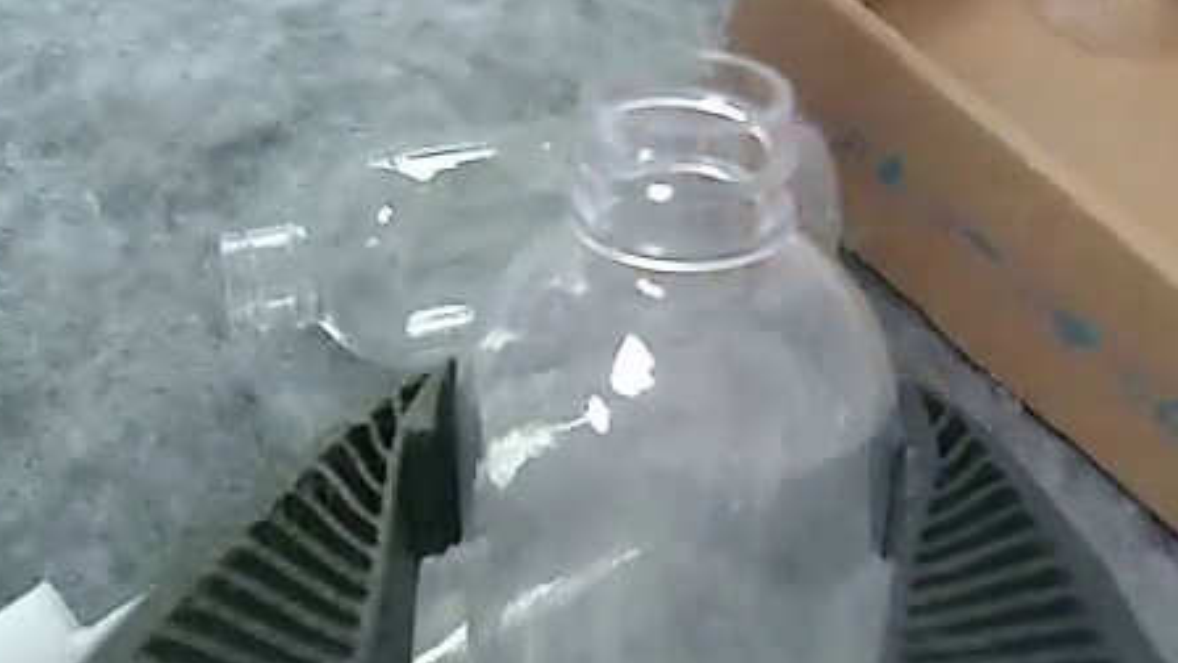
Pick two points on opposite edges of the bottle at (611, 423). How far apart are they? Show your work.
True span ≈ 4.5 cm
Edges: (458, 423), (895, 423)
Apparent span = 895 - 458 = 437 px
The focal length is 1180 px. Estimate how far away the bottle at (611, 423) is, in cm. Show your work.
Depth = focal length · true span / apparent span = 1180 · 4.5 / 437 = 12.2 cm
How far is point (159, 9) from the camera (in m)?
0.298
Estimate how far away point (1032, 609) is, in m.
0.091
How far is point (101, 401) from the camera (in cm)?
22.9
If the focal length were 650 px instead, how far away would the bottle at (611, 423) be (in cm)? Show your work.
Depth = focal length · true span / apparent span = 650 · 4.5 / 437 = 6.7 cm
